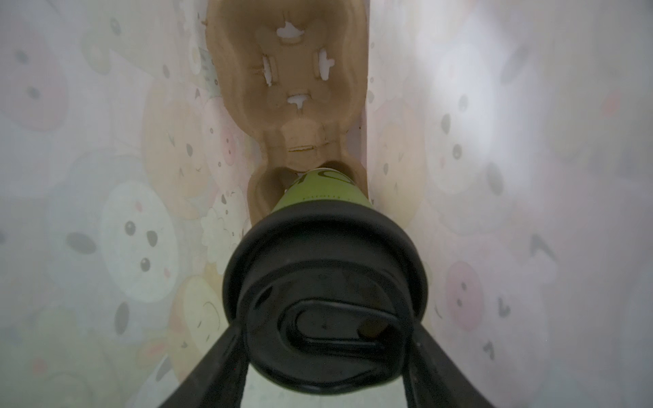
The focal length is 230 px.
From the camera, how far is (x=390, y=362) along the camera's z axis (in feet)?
0.27

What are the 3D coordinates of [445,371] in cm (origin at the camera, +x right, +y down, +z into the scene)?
(3.5, 4.6, 6.5)

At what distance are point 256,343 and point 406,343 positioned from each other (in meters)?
0.05

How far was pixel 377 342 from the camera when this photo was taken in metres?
0.08

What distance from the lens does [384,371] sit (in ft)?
0.27

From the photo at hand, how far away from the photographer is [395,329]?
7.9 cm

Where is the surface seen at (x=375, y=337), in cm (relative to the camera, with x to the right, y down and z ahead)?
(1.9, 4.6, 8.2)

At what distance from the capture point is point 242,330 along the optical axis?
8.2 cm

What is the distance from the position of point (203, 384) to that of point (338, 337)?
43 millimetres

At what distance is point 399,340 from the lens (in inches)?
3.12

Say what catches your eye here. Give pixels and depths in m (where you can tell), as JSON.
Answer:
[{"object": "brown pulp cup carrier", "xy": [292, 64], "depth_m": 0.162}, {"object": "black lid", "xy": [325, 282]}]

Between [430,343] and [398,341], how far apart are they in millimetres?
11

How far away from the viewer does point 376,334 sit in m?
0.08

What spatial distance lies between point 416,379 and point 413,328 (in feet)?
0.05

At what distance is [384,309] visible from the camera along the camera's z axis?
0.08 meters
